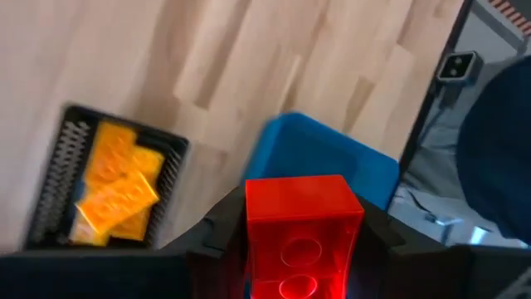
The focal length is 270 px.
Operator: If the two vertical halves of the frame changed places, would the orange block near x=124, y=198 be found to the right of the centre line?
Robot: Yes.
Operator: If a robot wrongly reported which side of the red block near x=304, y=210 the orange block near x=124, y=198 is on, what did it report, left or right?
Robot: Right.
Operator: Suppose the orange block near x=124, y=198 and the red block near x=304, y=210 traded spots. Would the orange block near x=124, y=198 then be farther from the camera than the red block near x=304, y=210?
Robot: No.
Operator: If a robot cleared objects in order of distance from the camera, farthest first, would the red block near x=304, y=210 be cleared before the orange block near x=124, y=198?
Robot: No.
